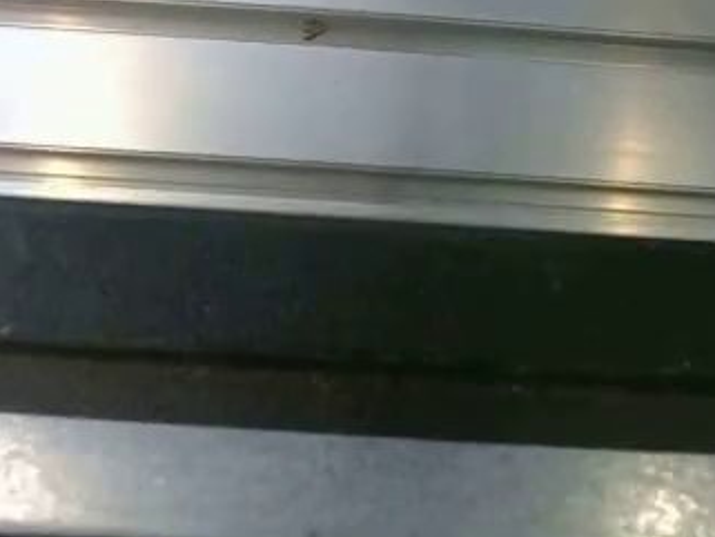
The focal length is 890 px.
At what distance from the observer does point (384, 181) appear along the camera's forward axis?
0.226m

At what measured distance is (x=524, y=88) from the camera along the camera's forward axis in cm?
23.2

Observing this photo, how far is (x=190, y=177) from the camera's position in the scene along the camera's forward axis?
0.222 meters

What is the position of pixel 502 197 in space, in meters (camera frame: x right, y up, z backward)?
(0.037, 0.018, -0.229)

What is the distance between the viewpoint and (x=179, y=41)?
8.87 inches

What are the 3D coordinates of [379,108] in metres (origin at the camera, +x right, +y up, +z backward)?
(0.005, 0.041, -0.228)

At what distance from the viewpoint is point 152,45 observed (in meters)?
0.224

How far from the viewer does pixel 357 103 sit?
22.8cm

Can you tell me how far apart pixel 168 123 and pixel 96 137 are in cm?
1.8

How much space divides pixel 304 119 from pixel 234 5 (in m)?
0.035

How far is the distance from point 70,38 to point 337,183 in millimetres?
77

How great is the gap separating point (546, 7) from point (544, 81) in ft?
0.064

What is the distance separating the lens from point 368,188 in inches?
8.88

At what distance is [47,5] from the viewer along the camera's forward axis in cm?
22.3

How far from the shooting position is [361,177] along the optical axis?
0.226m

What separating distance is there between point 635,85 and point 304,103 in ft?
0.284

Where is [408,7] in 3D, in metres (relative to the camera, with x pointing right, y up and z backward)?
(0.013, 0.067, -0.231)
